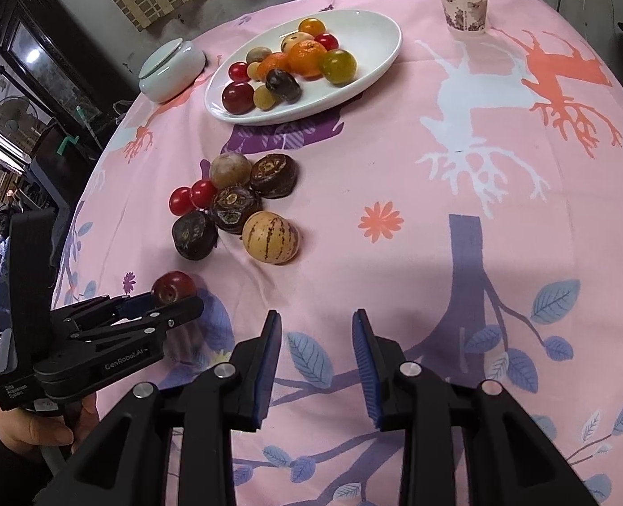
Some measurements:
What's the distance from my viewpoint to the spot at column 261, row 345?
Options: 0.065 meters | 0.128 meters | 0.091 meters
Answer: 0.091 meters
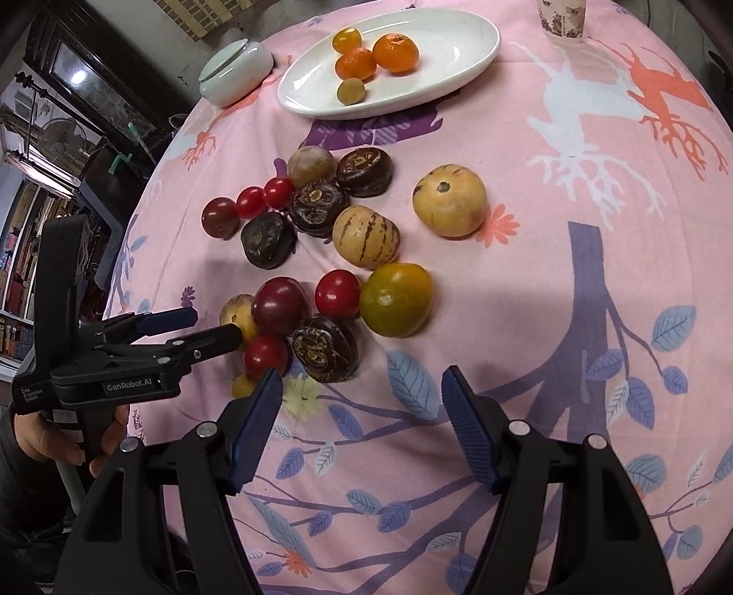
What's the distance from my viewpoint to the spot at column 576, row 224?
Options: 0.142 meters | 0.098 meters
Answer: 0.142 meters
